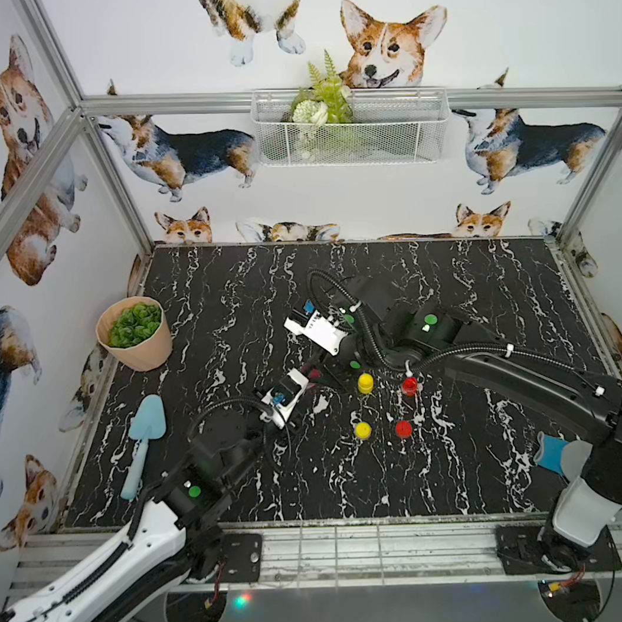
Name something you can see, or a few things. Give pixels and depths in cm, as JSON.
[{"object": "green fern plant", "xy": [326, 100], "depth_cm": 84.0}, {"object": "aluminium front rail", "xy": [465, 559], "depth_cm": 75.6}, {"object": "white wire mesh basket", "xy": [409, 124], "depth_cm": 86.3}, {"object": "beige paper plant pot", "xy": [143, 355], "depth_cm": 90.5}, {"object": "green moss plant", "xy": [137, 322], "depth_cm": 92.7}]
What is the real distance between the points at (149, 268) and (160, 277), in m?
0.06
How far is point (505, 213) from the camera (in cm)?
122.9
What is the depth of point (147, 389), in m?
0.96
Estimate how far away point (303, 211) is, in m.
1.22
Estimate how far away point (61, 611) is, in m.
0.46
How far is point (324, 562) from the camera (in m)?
0.76
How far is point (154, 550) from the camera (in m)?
0.53
